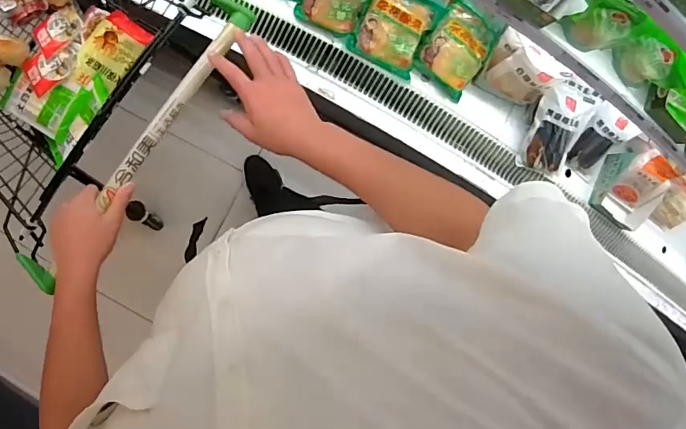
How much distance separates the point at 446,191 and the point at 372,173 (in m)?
0.100

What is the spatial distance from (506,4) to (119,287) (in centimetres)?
148.8

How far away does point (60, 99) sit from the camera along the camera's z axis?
1.076m

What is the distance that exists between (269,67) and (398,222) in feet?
0.890

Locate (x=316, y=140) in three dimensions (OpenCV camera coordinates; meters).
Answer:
(-0.033, -0.096, 0.640)

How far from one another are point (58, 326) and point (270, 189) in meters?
1.121

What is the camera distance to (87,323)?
55.6cm

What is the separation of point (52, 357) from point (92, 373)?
5.5cm

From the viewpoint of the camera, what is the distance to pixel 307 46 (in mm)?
1157

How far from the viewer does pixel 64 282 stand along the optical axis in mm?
574

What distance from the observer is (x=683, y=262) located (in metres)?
1.480

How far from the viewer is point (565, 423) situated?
8.40 inches

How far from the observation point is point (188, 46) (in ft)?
3.865

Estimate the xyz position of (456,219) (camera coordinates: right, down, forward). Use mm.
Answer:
(148, 7, 634)

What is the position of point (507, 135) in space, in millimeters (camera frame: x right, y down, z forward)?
(445, -203, 1268)

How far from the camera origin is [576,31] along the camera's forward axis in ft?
2.702

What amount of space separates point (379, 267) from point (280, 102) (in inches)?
14.19

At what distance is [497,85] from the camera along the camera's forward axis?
3.939ft
